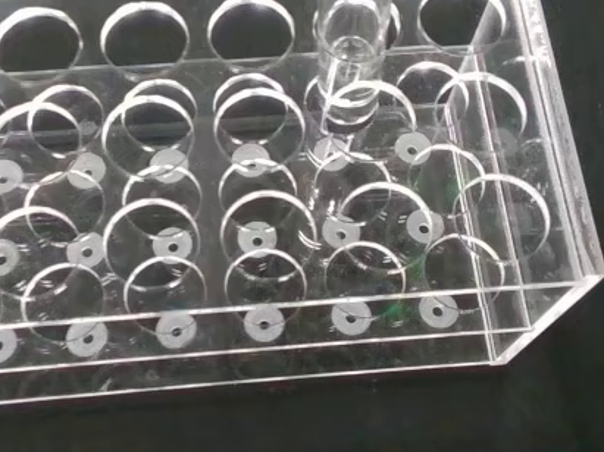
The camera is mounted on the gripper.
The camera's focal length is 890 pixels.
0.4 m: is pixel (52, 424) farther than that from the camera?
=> No.
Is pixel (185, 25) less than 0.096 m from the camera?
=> No.
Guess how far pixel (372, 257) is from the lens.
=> About 0.244 m.
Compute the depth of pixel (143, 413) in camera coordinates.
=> About 0.240 m.
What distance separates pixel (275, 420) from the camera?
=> About 0.241 m.
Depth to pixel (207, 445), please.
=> About 0.238 m.
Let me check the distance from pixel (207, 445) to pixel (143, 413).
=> About 0.019 m.
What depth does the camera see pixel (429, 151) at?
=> About 0.244 m.
